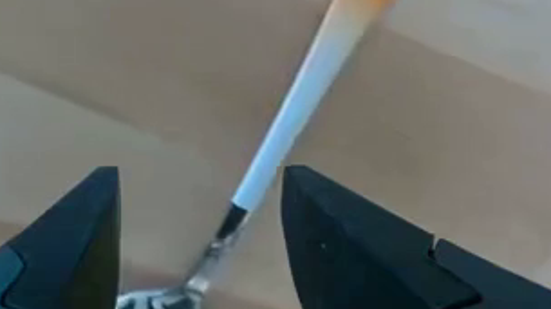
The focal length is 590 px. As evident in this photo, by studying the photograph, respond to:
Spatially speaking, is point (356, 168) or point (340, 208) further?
point (356, 168)

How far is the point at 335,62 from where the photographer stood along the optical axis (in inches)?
5.57

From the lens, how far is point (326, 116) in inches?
5.68

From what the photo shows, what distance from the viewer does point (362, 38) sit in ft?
0.464

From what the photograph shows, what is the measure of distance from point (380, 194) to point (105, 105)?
6.9 centimetres

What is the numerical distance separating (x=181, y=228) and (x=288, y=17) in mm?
57

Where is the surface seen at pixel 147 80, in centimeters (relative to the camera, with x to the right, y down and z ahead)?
(-3.0, -1.8, 13.7)

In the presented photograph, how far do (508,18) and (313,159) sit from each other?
5.4 cm

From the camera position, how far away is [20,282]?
63 mm

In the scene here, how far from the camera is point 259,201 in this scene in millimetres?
146

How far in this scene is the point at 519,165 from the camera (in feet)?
0.500

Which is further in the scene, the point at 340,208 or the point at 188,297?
the point at 188,297

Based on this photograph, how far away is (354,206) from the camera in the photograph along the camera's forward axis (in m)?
0.093

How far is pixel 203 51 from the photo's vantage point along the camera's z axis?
0.137m

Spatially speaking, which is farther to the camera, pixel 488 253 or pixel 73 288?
pixel 488 253

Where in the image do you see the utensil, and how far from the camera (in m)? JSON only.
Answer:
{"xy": [293, 116], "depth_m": 0.143}

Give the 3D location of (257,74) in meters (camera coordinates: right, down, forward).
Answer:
(-0.005, -0.019, 0.140)
